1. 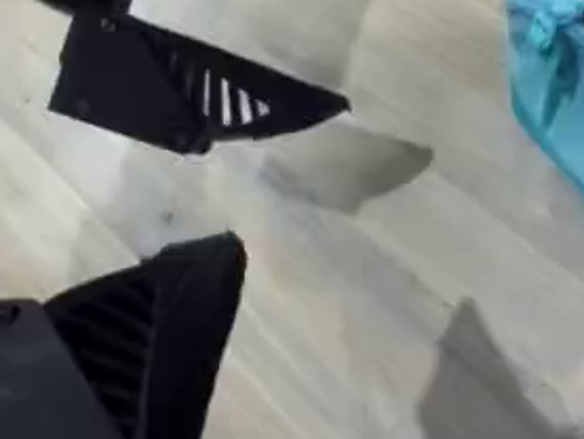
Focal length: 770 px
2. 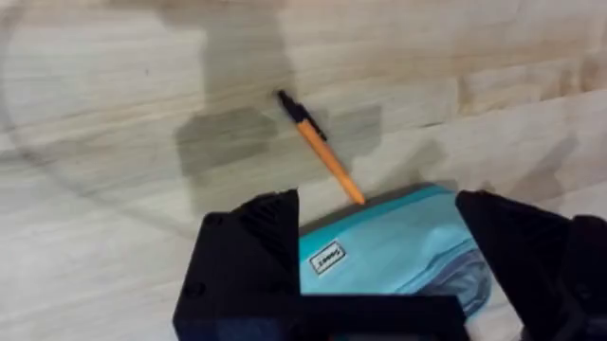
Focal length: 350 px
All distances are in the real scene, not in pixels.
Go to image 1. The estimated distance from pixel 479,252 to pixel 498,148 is 0.050m.
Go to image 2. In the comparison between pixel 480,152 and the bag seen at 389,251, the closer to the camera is the bag seen at 389,251.
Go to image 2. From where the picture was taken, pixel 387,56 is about 0.327m away.
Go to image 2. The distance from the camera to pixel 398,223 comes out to 0.326m.
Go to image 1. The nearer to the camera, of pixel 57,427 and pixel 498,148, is pixel 57,427.
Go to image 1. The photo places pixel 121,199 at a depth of 0.470m.
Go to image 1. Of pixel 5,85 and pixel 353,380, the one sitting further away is pixel 5,85.
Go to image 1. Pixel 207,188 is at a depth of 0.439m.
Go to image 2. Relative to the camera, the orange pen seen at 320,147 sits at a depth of 0.325m.
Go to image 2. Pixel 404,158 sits 0.368m from the camera.
